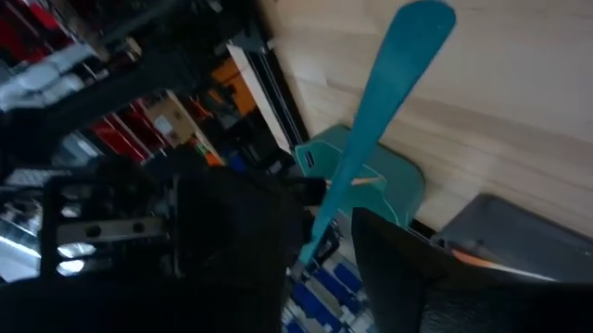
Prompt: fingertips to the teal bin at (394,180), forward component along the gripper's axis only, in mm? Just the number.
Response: 270

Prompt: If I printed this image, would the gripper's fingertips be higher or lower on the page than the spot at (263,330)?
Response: higher

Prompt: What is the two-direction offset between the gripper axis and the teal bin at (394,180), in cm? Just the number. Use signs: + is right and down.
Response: (11.5, 9.3)

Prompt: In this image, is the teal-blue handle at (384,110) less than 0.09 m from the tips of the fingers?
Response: yep

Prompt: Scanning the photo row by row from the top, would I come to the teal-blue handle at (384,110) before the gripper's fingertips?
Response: yep

